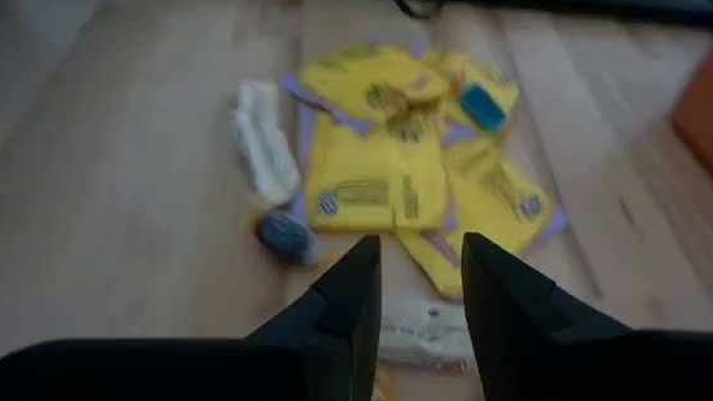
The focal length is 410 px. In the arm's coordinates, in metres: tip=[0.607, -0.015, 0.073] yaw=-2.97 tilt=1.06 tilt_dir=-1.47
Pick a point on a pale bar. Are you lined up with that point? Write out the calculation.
Pale bar: at (258, 141)
Spot straight below the gripper: (377, 343)
Offset right in the image ≈ -0.061 m
Offset up in the image ≈ 0.089 m
Image right, in the arm's axes = (cos(yaw), sin(yaw)) = (cos(-2.97), sin(-2.97)) = (-0.985, -0.171)
Image up, in the arm's axes = (-sin(yaw), cos(yaw)) = (0.171, -0.985)
Move = offset right × image right + offset up × image up = -0.061 × (-0.985, -0.171) + 0.089 × (0.171, -0.985) = (0.075, -0.077) m
New position = tip + move = (0.607, -0.015) + (0.075, -0.077) = (0.682, -0.092) m
Distance to move = √(0.075² + (-0.077)²) = 0.107 m
Lined up (within 0.02 m)? 0.107 ≥ 0.02, so no
